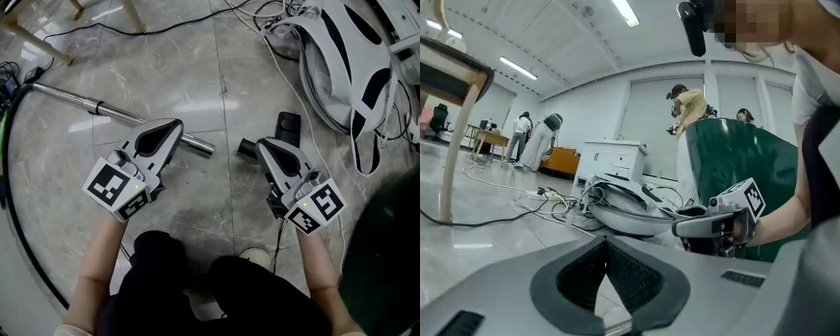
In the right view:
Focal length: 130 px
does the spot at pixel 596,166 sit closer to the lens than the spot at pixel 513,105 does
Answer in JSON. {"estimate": true}
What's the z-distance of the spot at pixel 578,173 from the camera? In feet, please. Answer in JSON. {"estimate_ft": 6.8}
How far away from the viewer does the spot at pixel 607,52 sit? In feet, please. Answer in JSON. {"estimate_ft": 7.3}
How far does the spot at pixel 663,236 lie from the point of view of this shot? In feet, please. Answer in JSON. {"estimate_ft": 2.0}
